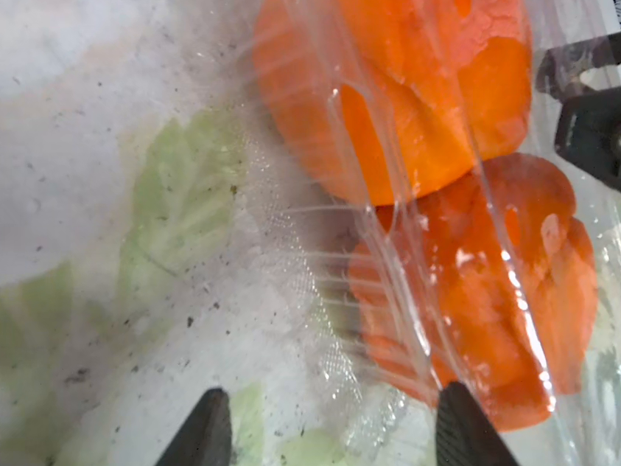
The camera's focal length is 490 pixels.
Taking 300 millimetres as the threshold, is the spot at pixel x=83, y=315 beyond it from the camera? No
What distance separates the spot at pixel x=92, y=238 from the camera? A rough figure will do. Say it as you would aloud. One hundred thirteen millimetres
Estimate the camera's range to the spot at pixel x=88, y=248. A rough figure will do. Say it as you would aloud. One hundred twelve millimetres
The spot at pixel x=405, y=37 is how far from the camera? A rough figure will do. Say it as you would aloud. One hundred eighteen millimetres
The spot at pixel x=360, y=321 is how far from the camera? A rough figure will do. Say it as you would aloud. One hundred fifty millimetres
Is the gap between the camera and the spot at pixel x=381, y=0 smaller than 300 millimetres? Yes
